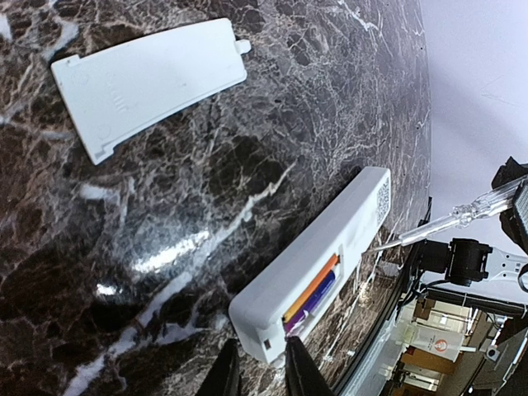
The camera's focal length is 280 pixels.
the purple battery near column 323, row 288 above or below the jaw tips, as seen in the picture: Above.
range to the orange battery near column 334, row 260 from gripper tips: 5 cm.
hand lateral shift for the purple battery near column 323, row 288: 3 cm to the right.
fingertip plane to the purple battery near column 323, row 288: 4 cm.
